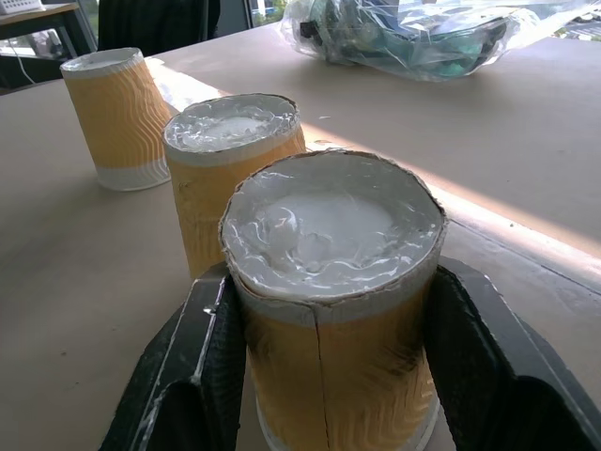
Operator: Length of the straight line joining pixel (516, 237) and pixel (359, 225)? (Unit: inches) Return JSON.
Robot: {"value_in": 5.5}
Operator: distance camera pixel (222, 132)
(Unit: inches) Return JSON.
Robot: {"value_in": 5.4}
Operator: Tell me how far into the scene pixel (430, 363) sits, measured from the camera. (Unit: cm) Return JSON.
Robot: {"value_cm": 8.7}
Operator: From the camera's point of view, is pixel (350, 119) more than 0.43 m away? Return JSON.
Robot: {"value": false}
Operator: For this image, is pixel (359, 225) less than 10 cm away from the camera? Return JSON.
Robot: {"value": true}
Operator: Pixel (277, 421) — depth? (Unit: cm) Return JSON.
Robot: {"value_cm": 10.0}
